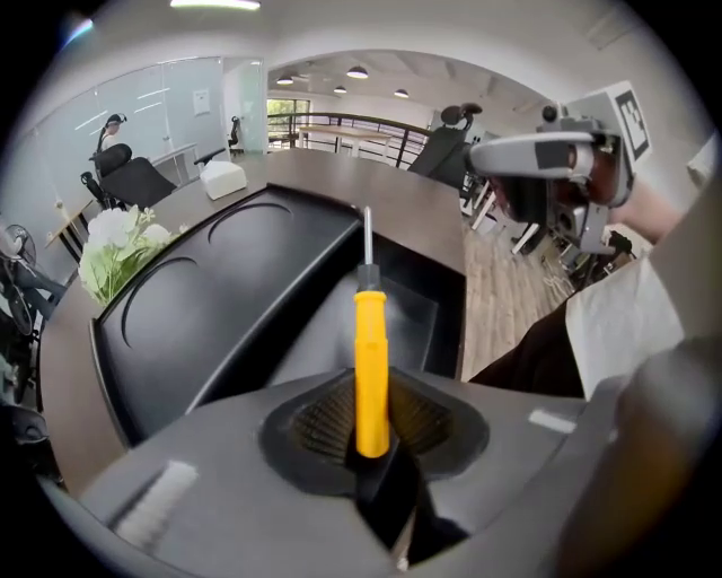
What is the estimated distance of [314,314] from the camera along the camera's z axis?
161mm

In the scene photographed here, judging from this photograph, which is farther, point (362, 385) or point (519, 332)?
point (519, 332)

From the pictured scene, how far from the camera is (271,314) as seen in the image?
3.70 inches

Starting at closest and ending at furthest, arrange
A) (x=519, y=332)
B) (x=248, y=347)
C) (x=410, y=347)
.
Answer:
(x=248, y=347)
(x=410, y=347)
(x=519, y=332)

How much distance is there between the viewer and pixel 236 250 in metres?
0.118

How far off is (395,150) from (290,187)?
321.7cm

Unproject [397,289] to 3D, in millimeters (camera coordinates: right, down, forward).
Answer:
(40, 3, 200)

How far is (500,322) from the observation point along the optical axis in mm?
1094

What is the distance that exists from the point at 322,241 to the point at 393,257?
0.274ft

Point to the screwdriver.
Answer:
[372,360]

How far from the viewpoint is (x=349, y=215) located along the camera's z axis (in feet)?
0.552

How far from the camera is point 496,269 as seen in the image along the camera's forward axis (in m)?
1.526

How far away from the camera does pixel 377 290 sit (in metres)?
0.118

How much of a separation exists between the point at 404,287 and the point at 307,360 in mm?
135

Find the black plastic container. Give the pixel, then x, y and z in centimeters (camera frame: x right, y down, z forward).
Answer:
(260, 260), at (-7.8, -2.1, 11.6)

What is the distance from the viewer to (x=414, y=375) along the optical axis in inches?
3.73

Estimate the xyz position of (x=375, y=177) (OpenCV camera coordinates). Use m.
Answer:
(0.035, -0.341, 0.475)

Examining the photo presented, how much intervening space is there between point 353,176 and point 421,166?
0.629 meters

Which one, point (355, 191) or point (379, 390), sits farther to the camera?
point (355, 191)
